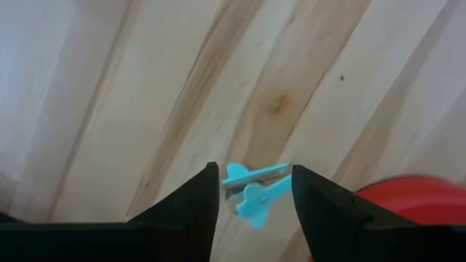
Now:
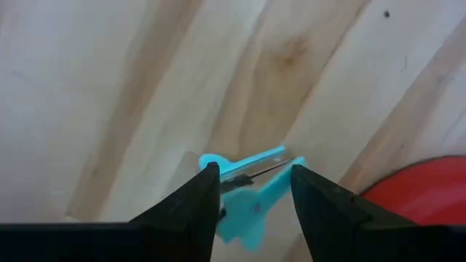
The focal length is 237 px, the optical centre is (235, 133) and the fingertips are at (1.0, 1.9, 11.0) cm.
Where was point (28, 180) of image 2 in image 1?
[103, 190]
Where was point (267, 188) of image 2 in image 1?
[272, 188]
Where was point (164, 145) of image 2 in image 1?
[194, 163]
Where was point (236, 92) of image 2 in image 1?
[243, 128]
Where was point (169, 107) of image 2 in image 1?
[199, 137]
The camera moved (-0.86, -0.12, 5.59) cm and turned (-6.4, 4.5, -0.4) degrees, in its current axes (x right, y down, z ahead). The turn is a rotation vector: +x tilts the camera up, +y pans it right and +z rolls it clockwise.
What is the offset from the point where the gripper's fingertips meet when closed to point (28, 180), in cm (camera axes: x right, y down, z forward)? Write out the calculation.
In image 1: (103, 190)
Lens distortion: small
With the camera's turn undone = (103, 190) rotated by (6.4, -4.5, 0.4) degrees = (80, 164)
Parallax in x = 80 - 28 = 52 px
Pixels from centre = 80 - 235 = -155 px
Depth = (focal length × move right - pixels from centre × move ahead) / parallax = (237 × (-0.86) - (-155) × 5.59) / 52 = (-203.82 - (-866.45)) / 52 = 662.63 / 52 = 12.7 cm
Right of the camera ≈ -11.3 cm
Down from the camera ≈ 2.5 cm
Offset = (right, down, depth) - fingertips = (-11.3, 2.5, 12.7) - (1.0, 1.9, 11.0) = (-12.3, 0.6, 1.7) cm
Between the fingers? no
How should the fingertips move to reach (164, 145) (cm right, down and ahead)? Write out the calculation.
In image 1: (194, 163)
Lens distortion: small
With the camera's turn undone = (194, 163) rotated by (6.4, -4.5, 0.4) degrees = (175, 136)
Parallax in x = 175 - 164 = 11 px
Pixels from centre = 175 - 235 = -60 px
Depth = (focal length × move right - pixels from centre × move ahead) / parallax = (237 × (-0.86) - (-60) × 5.59) / 11 = (-203.82 - (-335.4)) / 11 = 131.58 / 11 = 12.0 cm
Right of the camera = (x - centre x) × depth / focal length = (164 - 235) × 12.0 / 237 = -3.6 cm
Down from the camera = (y - centre y) × depth / focal length = (145 - 133) × 12.0 / 237 = 0.6 cm
Offset = (right, down, depth) - fingertips = (-3.6, 0.6, 12.0) - (1.0, 1.9, 11.0) = (-4.6, -1.3, 1.0) cm
Between the fingers? maybe
